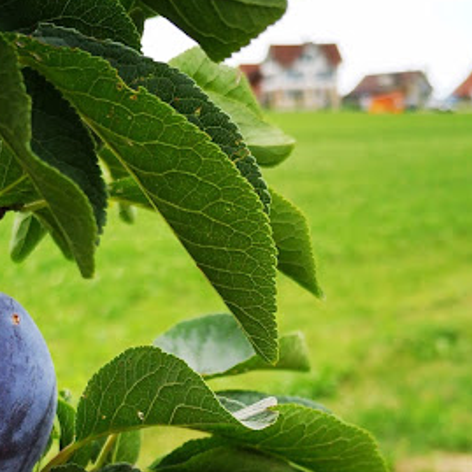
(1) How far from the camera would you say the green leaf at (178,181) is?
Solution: Depth: 0.253 metres.
